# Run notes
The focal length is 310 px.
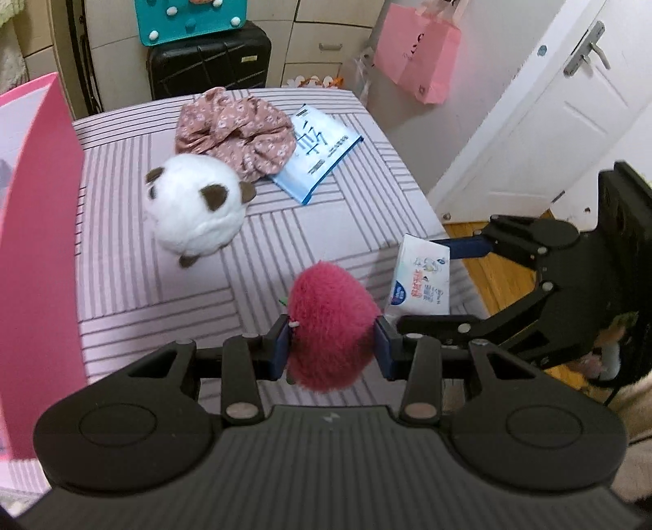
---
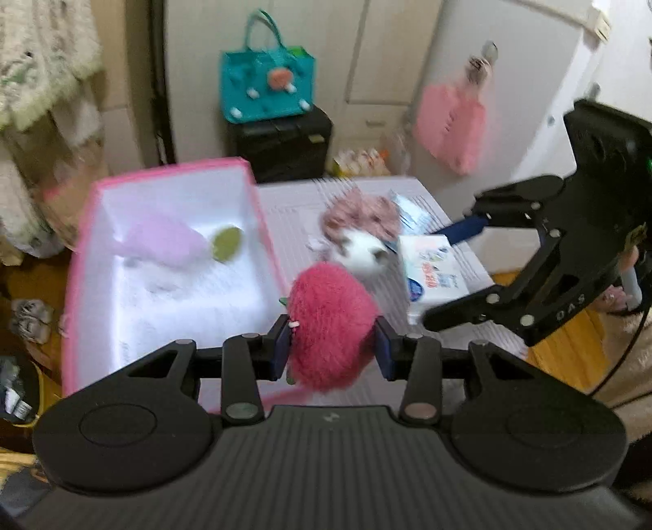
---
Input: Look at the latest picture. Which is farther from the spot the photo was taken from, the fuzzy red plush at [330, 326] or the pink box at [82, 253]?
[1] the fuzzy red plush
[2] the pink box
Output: [2]
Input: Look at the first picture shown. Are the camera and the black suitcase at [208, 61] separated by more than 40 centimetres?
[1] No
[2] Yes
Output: [2]
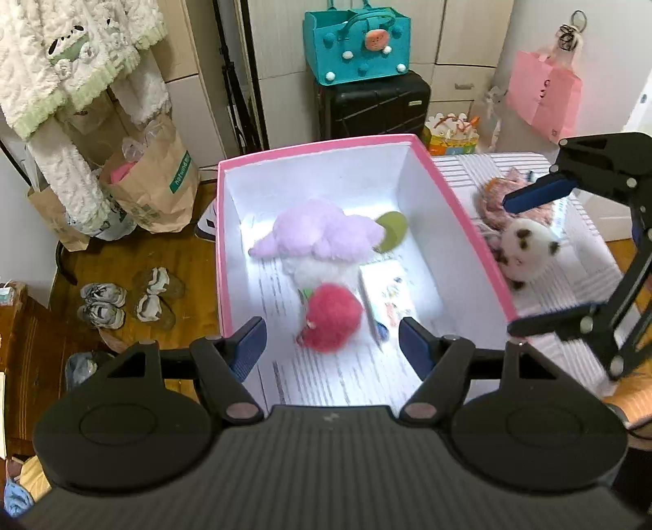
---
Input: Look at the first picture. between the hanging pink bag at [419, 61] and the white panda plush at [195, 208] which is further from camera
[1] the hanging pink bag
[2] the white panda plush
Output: [1]
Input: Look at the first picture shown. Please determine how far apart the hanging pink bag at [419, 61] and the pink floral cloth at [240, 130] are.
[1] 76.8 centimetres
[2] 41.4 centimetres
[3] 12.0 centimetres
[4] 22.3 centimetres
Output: [1]
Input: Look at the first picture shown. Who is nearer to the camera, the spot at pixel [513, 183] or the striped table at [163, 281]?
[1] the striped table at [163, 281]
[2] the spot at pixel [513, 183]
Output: [1]
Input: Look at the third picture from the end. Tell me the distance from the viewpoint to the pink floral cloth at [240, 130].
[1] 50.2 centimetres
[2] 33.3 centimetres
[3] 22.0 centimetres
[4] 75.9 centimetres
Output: [3]
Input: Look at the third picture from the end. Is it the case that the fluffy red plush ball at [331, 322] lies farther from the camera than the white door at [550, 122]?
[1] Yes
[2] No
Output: [2]
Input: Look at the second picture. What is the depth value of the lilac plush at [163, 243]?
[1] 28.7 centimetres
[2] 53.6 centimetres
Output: [1]
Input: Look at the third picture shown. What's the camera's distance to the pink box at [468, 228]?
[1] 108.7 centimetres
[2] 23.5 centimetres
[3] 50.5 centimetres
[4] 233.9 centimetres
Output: [2]
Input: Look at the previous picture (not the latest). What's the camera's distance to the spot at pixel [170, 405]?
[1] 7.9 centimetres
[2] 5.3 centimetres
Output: [2]
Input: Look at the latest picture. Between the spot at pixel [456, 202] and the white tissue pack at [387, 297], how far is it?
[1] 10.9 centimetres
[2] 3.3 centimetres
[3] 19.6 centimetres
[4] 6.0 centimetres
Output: [1]
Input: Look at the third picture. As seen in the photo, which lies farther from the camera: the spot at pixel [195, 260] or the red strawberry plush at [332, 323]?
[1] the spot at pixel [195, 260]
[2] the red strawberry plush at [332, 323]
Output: [1]
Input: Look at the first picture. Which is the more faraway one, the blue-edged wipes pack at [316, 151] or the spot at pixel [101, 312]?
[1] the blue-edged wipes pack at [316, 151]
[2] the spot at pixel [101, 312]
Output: [1]
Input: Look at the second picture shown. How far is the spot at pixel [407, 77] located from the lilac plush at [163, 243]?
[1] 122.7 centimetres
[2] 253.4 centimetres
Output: [1]
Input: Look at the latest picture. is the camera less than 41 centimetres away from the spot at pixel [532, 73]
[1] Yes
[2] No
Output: [2]
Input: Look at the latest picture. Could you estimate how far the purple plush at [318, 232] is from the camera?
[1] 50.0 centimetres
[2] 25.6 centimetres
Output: [2]
